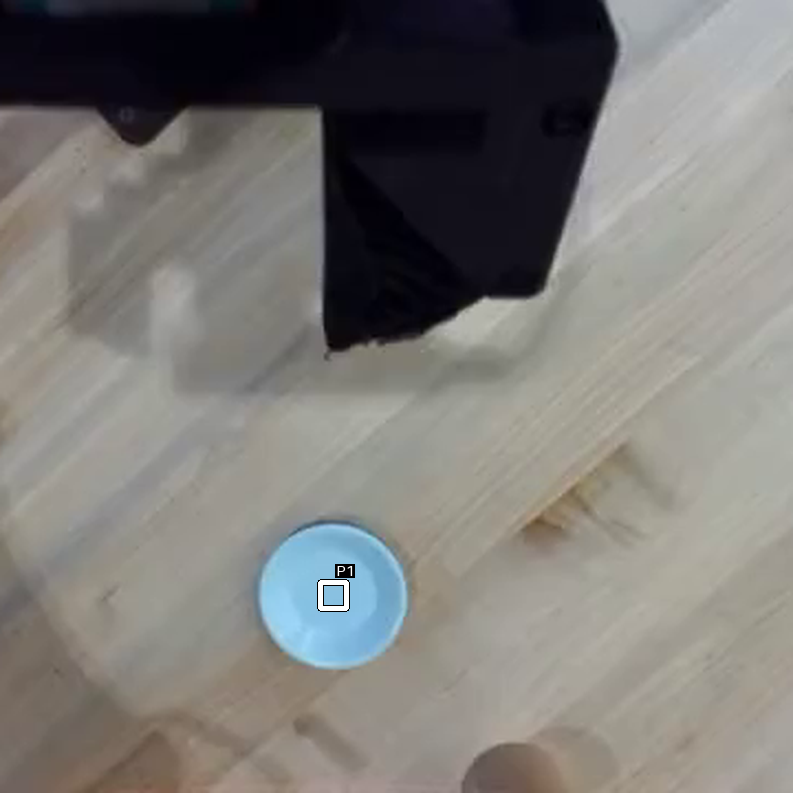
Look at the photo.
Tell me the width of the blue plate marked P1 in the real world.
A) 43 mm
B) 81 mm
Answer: B
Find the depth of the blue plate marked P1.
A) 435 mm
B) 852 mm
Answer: A
